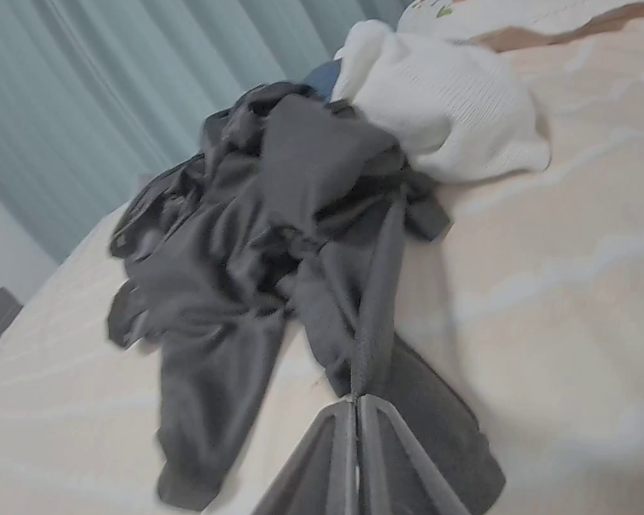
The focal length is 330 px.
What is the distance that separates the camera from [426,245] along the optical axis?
0.201 m

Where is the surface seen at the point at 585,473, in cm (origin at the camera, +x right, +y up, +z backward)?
(8.5, -7.4, -7.8)

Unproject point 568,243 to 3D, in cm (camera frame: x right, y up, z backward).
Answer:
(12.5, 0.5, -14.2)

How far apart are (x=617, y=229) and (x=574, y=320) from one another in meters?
0.058

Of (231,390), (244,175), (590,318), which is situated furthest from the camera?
(244,175)

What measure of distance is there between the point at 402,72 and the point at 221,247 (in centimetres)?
17.7

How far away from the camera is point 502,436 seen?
0.343 ft

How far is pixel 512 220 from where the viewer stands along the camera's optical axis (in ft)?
0.571

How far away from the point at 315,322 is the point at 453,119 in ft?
0.477

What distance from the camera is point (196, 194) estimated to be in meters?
0.284

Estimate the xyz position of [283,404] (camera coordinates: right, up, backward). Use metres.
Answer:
(-0.021, -0.080, -0.173)

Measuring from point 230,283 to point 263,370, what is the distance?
0.072 m

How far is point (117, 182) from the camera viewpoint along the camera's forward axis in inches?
69.05

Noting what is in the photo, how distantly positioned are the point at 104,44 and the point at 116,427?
5.685 feet

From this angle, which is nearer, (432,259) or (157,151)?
(432,259)

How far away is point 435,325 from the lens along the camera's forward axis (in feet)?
0.515

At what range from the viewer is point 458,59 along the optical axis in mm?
188

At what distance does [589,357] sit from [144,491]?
0.254 metres

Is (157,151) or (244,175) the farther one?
(157,151)

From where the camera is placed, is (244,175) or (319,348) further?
(244,175)

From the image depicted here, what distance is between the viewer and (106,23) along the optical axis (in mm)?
1151

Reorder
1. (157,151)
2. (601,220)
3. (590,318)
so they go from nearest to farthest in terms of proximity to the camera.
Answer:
(590,318), (601,220), (157,151)

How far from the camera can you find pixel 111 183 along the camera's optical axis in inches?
69.53
